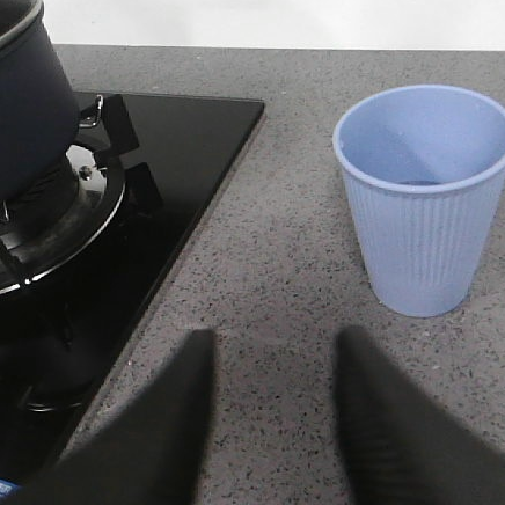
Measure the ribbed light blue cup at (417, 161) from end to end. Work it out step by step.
Actual size ≈ 11.5 cm
Endpoints: (375, 290), (443, 86)
Apparent size = √((443 - 375)² + (290 - 86)²) = 215 px
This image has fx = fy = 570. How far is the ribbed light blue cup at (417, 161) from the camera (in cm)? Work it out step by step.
Depth = focal length × actual size / apparent size = 570 × 11.5 / 215 = 30.5 cm
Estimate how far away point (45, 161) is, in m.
0.36
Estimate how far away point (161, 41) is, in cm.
62.0
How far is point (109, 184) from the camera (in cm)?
43.2
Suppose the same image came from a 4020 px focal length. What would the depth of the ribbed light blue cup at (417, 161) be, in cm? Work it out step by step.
Depth = focal length × actual size / apparent size = 4020 × 11.5 / 215 = 215.0 cm
